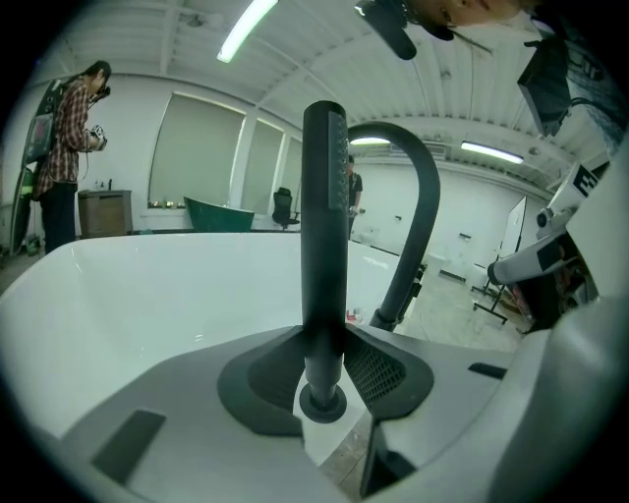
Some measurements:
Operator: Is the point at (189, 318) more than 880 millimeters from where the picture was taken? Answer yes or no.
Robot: No
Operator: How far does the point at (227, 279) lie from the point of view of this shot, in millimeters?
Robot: 596 millimeters
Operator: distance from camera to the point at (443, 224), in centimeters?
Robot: 298.7 centimeters
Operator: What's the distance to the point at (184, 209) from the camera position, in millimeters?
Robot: 2146 millimeters
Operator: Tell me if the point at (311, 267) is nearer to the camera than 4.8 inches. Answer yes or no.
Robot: Yes
